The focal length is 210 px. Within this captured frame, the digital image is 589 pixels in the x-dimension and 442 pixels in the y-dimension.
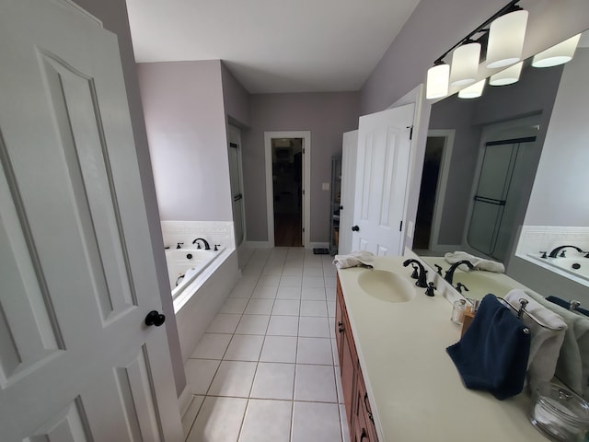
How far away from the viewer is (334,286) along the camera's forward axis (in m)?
2.82

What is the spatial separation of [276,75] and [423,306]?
10.1ft

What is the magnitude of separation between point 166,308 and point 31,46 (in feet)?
3.96

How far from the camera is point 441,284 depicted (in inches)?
48.4

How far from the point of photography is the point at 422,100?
1550mm

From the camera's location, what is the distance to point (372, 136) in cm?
219

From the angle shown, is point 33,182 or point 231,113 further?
point 231,113

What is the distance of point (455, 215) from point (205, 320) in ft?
7.28

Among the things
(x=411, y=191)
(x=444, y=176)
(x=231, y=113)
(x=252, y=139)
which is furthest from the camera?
(x=252, y=139)

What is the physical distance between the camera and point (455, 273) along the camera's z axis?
119 cm

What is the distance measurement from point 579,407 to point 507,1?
1441 mm

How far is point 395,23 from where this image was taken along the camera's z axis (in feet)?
5.91

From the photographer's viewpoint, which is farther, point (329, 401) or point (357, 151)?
point (357, 151)

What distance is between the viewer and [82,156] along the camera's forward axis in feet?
2.17

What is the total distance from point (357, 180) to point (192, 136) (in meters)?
2.02

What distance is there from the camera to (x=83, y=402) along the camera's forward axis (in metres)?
0.67

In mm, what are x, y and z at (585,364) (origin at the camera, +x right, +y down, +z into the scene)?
(838, 412, 619)

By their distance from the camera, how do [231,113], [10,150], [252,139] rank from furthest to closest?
[252,139] > [231,113] > [10,150]

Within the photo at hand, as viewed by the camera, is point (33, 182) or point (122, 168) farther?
point (122, 168)

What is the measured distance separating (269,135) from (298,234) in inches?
87.0

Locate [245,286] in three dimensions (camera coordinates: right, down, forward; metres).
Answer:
(-0.66, 0.88, 2.88)

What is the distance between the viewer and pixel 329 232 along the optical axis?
3.98 m

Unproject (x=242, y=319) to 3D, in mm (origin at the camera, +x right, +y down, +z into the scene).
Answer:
(-543, 1033, 2244)
